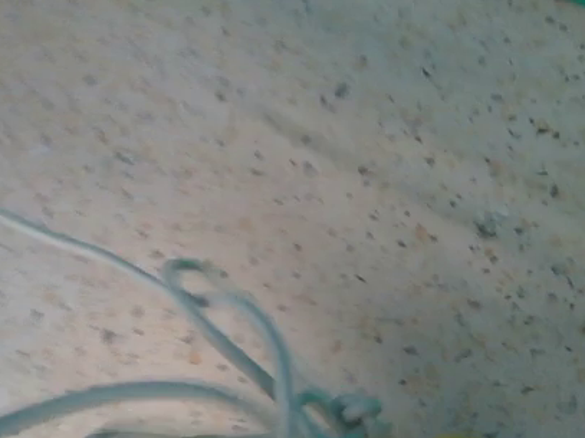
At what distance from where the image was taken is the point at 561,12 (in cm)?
17.0

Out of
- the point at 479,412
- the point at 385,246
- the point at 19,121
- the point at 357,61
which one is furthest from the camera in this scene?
the point at 19,121

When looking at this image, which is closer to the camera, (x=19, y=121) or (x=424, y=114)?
(x=424, y=114)

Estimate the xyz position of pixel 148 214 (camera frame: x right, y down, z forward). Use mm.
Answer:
(-46, -1, 182)

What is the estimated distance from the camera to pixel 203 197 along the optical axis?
0.589 feet

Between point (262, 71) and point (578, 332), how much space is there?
126mm

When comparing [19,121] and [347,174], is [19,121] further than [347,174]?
Yes

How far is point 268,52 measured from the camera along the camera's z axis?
19.4 cm

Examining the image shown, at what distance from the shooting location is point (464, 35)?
17.6cm

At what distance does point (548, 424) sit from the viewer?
130 millimetres

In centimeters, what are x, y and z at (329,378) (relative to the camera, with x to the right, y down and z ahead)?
(1.0, 4.3, 14.8)

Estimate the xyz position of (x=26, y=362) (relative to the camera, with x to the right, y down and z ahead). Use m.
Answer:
(-0.082, 0.045, 0.175)

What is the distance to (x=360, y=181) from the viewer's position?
0.167m

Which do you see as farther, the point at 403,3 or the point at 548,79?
the point at 403,3

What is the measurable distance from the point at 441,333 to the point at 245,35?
12.2 centimetres

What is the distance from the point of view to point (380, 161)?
0.551 ft

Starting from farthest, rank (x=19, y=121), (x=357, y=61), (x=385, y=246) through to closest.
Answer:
(x=19, y=121) > (x=357, y=61) > (x=385, y=246)

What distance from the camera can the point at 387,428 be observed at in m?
0.139

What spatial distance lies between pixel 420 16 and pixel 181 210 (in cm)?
9.8

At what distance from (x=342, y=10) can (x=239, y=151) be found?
2.35 inches

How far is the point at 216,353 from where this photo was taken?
0.522 feet

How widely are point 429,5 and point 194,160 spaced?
0.091 meters

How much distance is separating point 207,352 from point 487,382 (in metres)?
0.077
